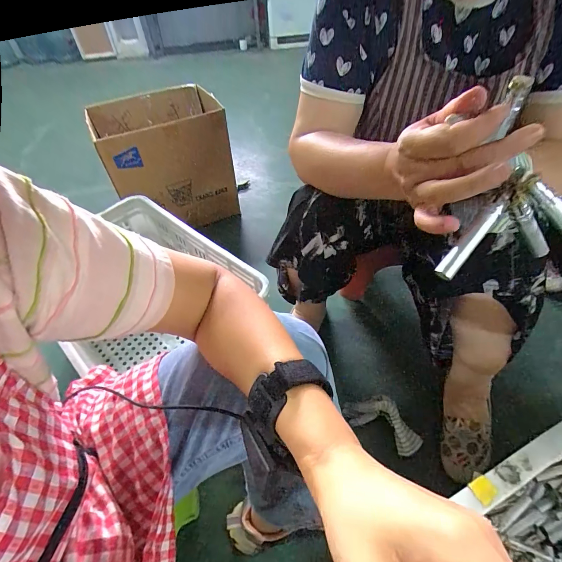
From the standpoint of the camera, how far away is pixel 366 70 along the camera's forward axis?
515mm

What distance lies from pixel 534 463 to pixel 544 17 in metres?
0.530

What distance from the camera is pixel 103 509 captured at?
1.102 feet

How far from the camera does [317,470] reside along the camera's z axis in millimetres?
191

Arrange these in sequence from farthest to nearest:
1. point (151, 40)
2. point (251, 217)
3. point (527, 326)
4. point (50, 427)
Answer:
point (151, 40), point (251, 217), point (527, 326), point (50, 427)

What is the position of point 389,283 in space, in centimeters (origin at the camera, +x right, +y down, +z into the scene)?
(29.7, 0.8, 90.0)

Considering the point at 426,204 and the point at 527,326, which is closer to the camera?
the point at 426,204

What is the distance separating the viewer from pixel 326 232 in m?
0.493

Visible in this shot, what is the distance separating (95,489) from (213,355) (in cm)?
21.0

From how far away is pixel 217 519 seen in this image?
638 mm

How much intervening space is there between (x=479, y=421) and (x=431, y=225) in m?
0.575

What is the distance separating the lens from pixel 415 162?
280mm

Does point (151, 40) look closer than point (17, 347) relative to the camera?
No

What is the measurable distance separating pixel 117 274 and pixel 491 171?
27.5cm

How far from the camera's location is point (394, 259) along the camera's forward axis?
0.842 metres

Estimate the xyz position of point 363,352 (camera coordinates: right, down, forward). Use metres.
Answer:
(0.214, 0.183, 0.846)

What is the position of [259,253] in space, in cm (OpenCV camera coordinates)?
(-8.2, -10.4, 122.8)

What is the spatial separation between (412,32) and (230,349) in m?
0.496

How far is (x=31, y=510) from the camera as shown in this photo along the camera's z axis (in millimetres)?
203

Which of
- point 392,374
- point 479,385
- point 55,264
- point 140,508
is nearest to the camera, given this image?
point 55,264

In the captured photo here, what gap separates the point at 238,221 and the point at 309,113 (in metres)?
0.686

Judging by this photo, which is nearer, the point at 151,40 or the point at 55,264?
the point at 55,264

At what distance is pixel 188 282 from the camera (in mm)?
297
